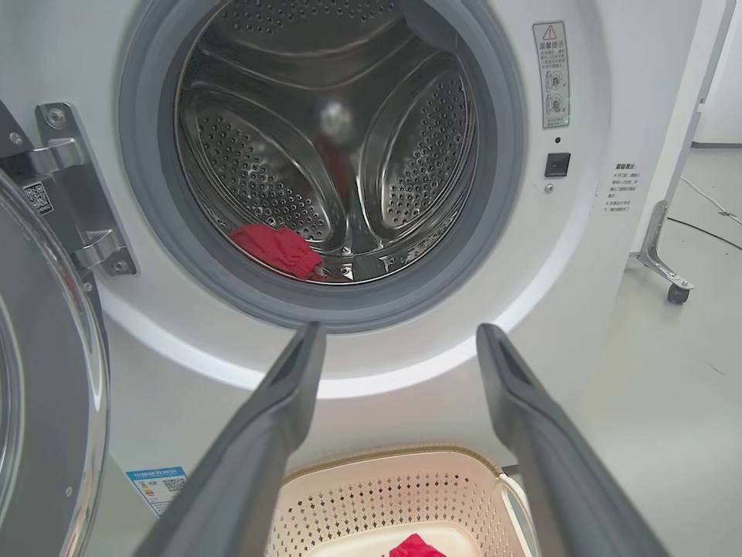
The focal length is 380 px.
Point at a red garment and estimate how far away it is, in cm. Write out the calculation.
Position in the image: (279, 246)
Edge pixels: (241, 227), (316, 266)
Span in pixels = √((316 - 241)² + (266 - 227)²) = 85 px
Actual span ≈ 9.0 cm
Distance = focal length · actual span / span in pixels = 380 · 9.0 / 85 = 40.2 cm
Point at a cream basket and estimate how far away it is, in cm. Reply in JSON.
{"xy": [372, 500], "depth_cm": 44.7}
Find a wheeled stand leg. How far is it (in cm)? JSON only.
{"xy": [681, 287], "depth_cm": 93.9}
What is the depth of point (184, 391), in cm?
36.0
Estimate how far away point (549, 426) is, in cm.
6.2
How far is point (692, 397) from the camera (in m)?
0.68
